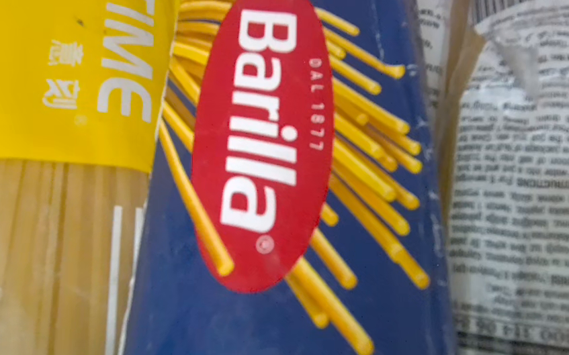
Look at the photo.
true distance the point at 197,81 to the point at 23,281 ... 62 mm
true distance the point at 31,33 to the point at 249,156 ... 85 mm
true distance the point at 355,231 to the point at 319,215 ... 8 mm
the point at 23,281 z-depth ... 107 mm
distance camera to the point at 31,33 ... 135 mm
the point at 319,215 depth (from camera) ... 89 mm
